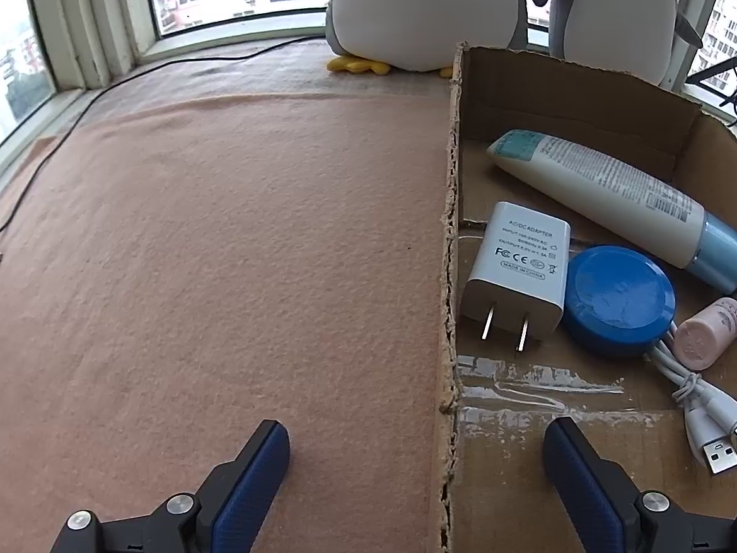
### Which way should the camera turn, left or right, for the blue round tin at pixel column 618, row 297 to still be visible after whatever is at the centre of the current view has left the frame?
right

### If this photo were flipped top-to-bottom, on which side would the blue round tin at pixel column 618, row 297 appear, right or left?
right

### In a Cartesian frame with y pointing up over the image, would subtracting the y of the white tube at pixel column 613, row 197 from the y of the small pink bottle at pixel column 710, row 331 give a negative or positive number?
negative

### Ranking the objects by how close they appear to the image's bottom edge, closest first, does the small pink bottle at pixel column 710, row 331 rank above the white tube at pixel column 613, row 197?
yes

